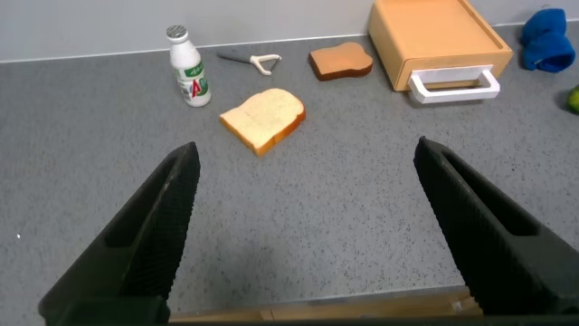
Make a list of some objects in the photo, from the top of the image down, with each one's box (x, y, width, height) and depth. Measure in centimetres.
blue cloth: [520, 8, 55, 64]; 57.1 cm
white plastic bottle: [166, 25, 45, 82]; 48.7 cm
brown bread slice: [309, 42, 64, 39]; 60.0 cm
peeler: [216, 50, 65, 25]; 64.8 cm
green fruit: [567, 85, 12, 28]; 51.0 cm
white bread slice: [220, 89, 86, 68]; 51.4 cm

